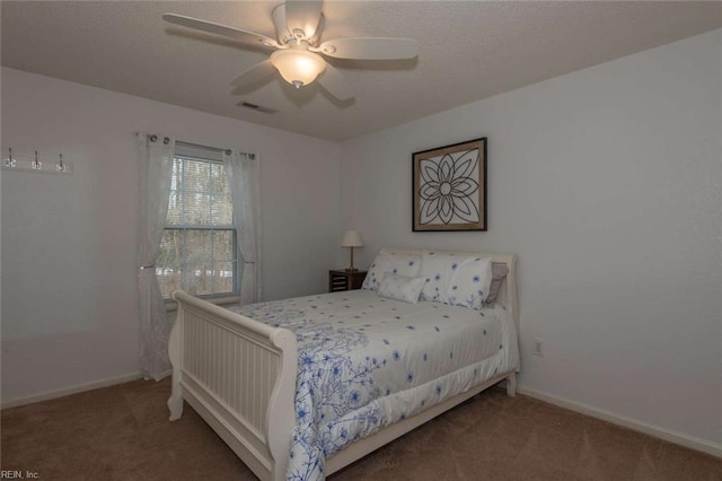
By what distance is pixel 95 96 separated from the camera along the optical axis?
287 centimetres

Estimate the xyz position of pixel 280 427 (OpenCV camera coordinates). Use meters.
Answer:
(-0.33, 0.76, 1.45)

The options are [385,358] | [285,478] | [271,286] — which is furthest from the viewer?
[271,286]

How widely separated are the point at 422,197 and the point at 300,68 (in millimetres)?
2020

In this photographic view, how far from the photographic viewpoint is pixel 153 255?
3.09 m

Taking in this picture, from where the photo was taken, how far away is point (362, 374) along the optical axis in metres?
1.72

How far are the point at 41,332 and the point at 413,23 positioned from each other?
11.1ft

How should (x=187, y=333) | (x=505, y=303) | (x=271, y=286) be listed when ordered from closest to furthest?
(x=187, y=333) < (x=505, y=303) < (x=271, y=286)

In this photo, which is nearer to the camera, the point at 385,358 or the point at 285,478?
the point at 285,478

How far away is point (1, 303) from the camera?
2539 millimetres

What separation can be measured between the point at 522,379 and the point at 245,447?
85.4 inches

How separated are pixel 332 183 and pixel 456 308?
250 cm

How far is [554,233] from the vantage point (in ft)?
8.80

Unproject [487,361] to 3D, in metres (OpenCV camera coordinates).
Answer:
(0.89, 0.85, 2.49)

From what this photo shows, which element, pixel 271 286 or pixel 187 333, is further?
pixel 271 286

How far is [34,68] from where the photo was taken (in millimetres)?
2543

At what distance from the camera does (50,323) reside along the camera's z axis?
2.71m

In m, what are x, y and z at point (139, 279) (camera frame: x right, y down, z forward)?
(-1.91, 0.34, 3.05)

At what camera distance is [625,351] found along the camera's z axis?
2.36 meters

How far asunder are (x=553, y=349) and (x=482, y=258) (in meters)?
0.85

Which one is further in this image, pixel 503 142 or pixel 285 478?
pixel 503 142

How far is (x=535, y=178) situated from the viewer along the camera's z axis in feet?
9.17

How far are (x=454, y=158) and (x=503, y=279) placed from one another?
3.92 feet
